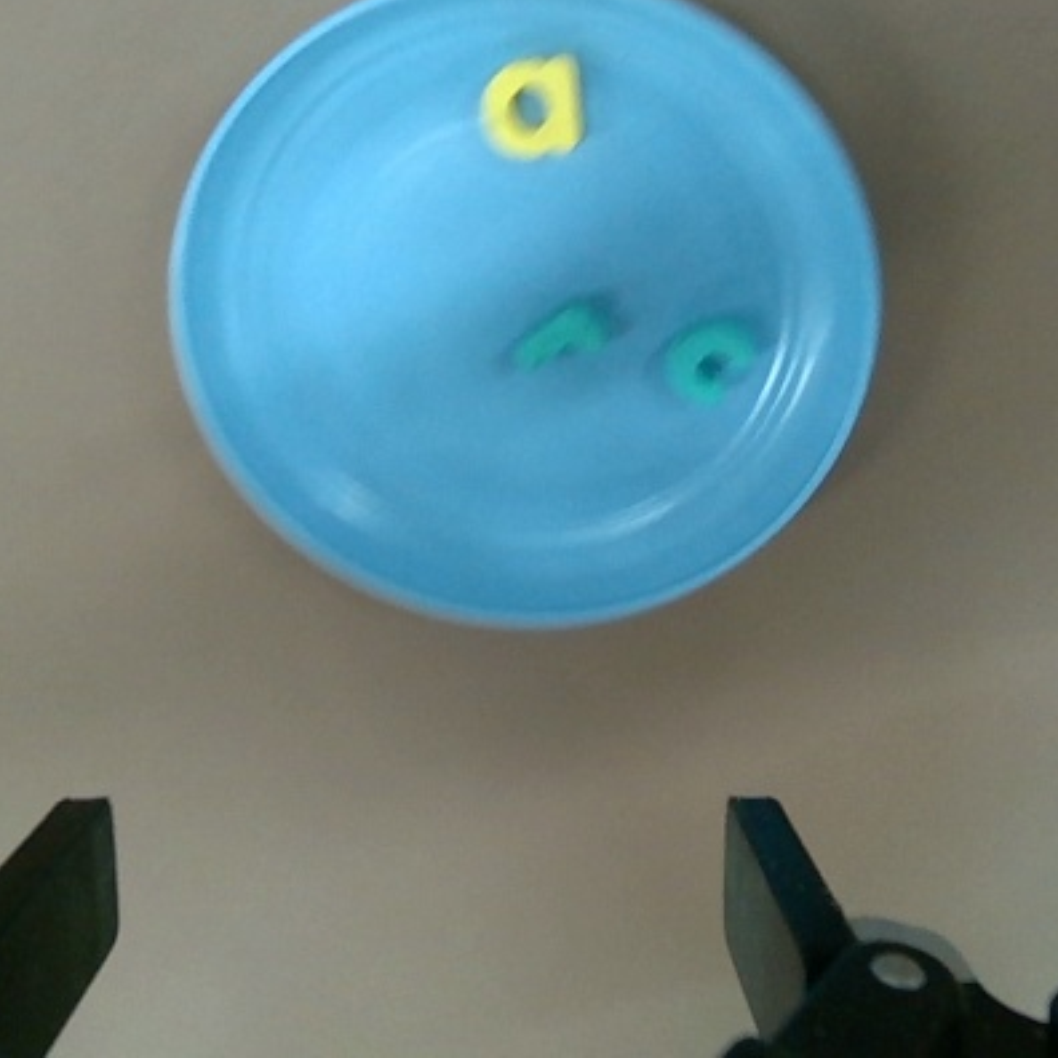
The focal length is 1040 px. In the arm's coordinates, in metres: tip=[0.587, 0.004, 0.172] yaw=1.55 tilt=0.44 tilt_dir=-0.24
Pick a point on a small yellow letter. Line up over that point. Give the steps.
Small yellow letter: at (530, 102)
Where the gripper would land: (509, 354)
Gap right in the picture: about 0.005 m
Gap up in the picture: about 0.073 m
Picture right, in the arm's axes = (cos(yaw), sin(yaw)) = (cos(1.55), sin(1.55)) = (0.021, 1.000)
Picture up, in the arm's axes = (-sin(yaw), cos(yaw)) = (-1.000, 0.021)
Move = gap right * picture right + gap up * picture up = 0.005 * (0.021, 1.000) + 0.073 * (-1.000, 0.021) = (-0.073, 0.007) m
New position = tip + move = (0.587, 0.004) + (-0.073, 0.007) = (0.514, 0.011) m
Length of the move = sqrt((-0.073)^2 + 0.007^2) = 0.073 m
Lined up before moving (within 0.02 m)? 0.073 >= 0.02, so no
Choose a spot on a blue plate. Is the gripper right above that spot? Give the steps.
Blue plate: at (524, 391)
Where the gripper would land: (509, 354)
Gap right in the picture: about 0.005 m
Gap up in the picture: about -0.013 m
Picture right, in the arm's axes = (cos(yaw), sin(yaw)) = (cos(1.55), sin(1.55)) = (0.021, 1.000)
Picture up, in the arm's axes = (-sin(yaw), cos(yaw)) = (-1.000, 0.021)
Move = gap right * picture right + gap up * picture up = 0.005 * (0.021, 1.000) + (-0.013) * (-1.000, 0.021) = (0.013, 0.005) m
New position = tip + move = (0.587, 0.004) + (0.013, 0.005) = (0.600, 0.009) m
Length of the move = sqrt(0.013^2 + 0.005^2) = 0.014 m
Lined up (within 0.02 m)? 0.014 < 0.02, so yes
